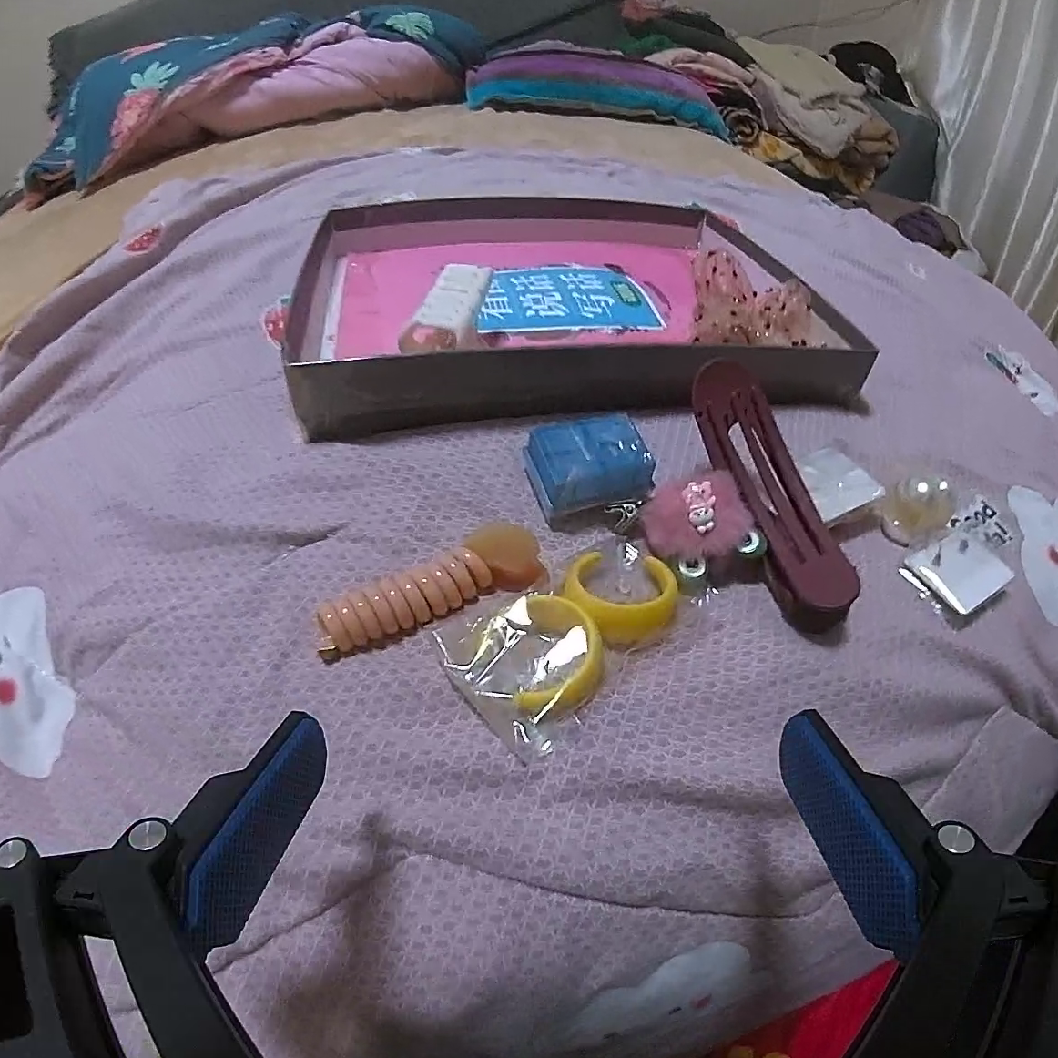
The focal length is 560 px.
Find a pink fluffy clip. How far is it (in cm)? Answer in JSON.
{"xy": [698, 517], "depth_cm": 18.6}
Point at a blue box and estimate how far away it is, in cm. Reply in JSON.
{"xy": [597, 460], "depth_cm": 20.4}
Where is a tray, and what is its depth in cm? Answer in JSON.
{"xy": [365, 394], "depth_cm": 21.2}
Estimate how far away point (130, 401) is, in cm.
23.4
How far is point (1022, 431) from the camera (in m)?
0.32
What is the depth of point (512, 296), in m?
0.31
